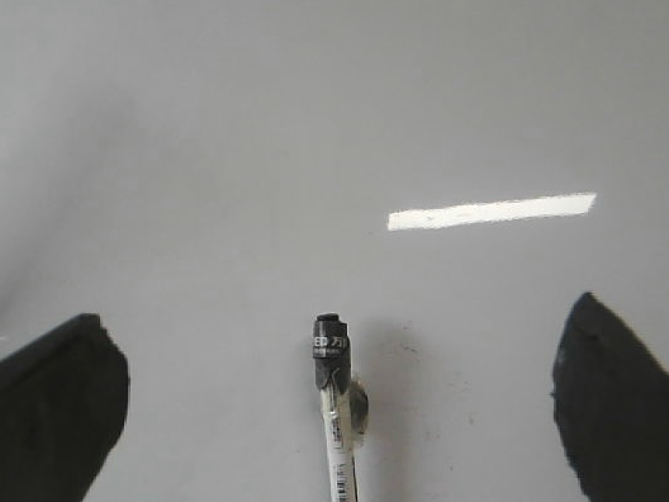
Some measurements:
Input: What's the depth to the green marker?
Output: I can't see the green marker here.
Input: Point to a marker.
Output: [337, 434]
